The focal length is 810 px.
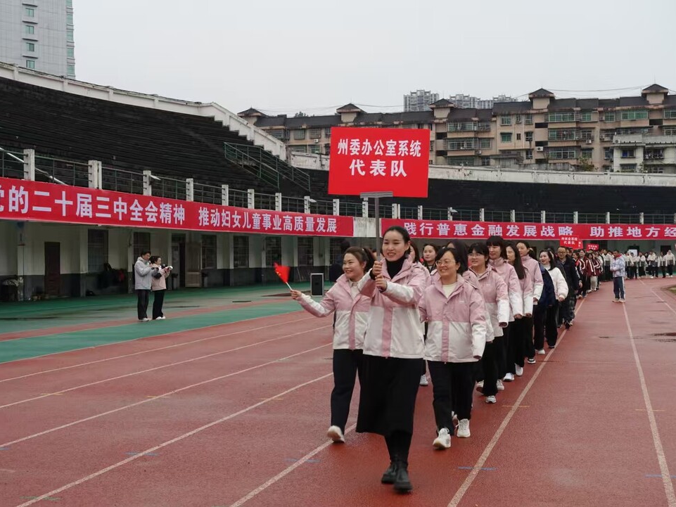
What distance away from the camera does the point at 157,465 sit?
20.5ft

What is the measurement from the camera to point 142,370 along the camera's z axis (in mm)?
11425

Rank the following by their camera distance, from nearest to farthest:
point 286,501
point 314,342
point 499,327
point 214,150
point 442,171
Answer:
point 286,501 → point 499,327 → point 314,342 → point 214,150 → point 442,171

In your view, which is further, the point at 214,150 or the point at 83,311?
the point at 214,150

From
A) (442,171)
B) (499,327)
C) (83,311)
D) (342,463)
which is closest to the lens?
(342,463)

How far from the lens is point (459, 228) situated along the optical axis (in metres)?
49.3

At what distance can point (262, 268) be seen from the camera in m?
40.5

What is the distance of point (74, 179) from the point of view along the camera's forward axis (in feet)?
87.9

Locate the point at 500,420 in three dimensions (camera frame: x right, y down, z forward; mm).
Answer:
(1582, 1630, 7910)

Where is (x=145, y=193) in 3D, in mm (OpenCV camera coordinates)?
(-6939, -2178, 29153)

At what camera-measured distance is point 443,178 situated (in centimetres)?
5787

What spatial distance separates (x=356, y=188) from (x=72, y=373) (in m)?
11.4

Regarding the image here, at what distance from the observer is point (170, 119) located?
43.7m

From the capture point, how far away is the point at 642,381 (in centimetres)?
1022

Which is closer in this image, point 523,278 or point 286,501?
point 286,501

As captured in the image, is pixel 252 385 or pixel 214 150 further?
pixel 214 150

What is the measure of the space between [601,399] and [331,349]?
5.84 meters

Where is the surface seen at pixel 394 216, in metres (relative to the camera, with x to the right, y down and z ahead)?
(3.34, -2.19, 47.62)

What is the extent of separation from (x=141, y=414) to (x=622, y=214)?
192 feet

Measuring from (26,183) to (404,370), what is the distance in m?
17.6

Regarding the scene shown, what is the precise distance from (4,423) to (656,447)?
603cm

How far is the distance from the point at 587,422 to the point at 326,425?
2.50 m

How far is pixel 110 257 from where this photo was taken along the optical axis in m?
30.2
